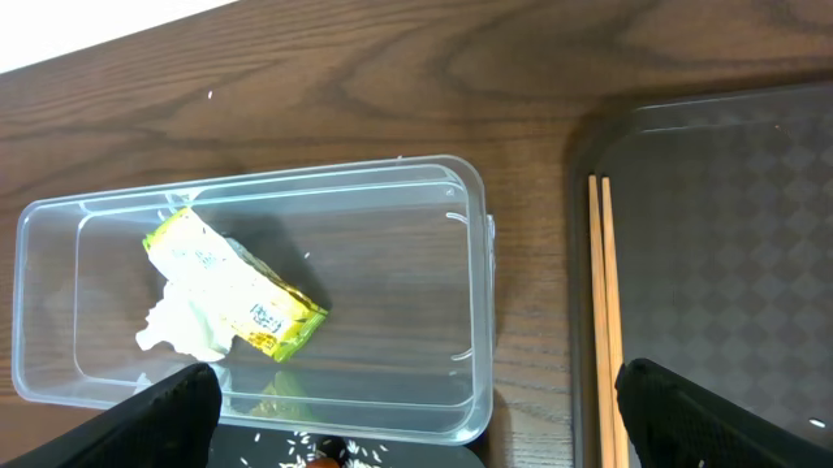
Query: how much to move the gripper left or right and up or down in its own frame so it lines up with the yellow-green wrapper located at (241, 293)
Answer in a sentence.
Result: Move the gripper 12.4 cm to the left and 9.4 cm down.
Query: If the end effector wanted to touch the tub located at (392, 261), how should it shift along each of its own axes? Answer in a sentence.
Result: In the end effector's own frame, reaching the tub located at (392, 261) takes a move of 1.9 cm to the left, 8.0 cm down and 19.5 cm forward.
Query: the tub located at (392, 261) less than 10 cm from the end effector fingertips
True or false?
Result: False
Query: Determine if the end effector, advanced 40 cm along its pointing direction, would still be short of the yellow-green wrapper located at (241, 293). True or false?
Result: False
